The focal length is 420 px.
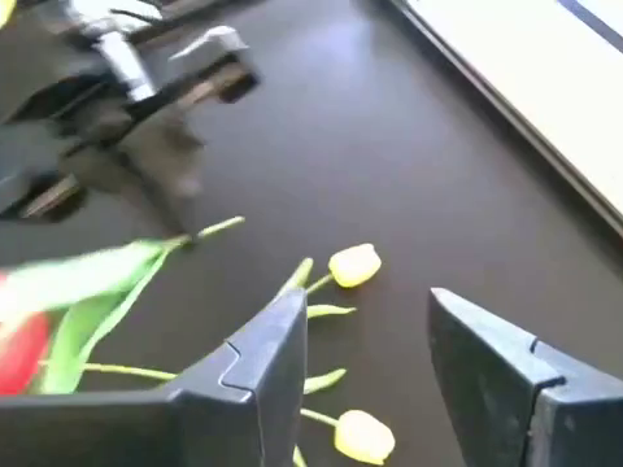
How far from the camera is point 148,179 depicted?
0.839ft

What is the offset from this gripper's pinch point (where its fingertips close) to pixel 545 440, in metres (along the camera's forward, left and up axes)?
(-0.052, -0.016, -0.010)

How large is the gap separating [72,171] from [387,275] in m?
0.28

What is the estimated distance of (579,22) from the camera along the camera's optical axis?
54.0cm

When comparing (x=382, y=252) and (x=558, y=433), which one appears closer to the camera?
(x=558, y=433)

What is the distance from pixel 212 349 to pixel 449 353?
0.35m

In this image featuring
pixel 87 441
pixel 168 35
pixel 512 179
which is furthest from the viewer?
pixel 168 35

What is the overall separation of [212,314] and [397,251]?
0.20 meters

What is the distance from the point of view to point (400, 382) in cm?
37.2

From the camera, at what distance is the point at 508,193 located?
0.44 m

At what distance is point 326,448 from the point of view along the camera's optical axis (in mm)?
354

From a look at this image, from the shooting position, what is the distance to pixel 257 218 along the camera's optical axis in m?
0.46

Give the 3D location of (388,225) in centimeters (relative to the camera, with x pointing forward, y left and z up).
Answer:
(43.9, -8.2, 0.9)

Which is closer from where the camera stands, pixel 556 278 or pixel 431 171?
pixel 556 278

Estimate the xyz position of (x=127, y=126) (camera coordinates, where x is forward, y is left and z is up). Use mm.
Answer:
(250, 106, 62)

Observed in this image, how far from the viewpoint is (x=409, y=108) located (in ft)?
1.65

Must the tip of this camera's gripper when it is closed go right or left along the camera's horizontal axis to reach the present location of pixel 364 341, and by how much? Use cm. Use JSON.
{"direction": "right", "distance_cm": 3.2}

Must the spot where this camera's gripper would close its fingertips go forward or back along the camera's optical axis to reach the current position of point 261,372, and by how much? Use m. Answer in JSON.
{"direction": "back", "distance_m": 0.046}

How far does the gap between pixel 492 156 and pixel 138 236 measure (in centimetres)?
40.0

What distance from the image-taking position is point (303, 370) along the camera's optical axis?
0.315 feet

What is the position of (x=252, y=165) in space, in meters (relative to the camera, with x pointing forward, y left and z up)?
(0.488, 0.067, 0.078)

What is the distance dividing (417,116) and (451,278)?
0.20m

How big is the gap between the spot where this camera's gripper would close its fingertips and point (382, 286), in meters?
0.31

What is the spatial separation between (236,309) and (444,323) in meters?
0.35

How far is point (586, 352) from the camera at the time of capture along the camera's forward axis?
0.36 meters

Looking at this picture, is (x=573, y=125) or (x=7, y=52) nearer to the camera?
(x=7, y=52)

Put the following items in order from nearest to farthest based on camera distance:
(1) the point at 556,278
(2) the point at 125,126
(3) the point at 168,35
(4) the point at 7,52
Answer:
(4) the point at 7,52, (2) the point at 125,126, (1) the point at 556,278, (3) the point at 168,35
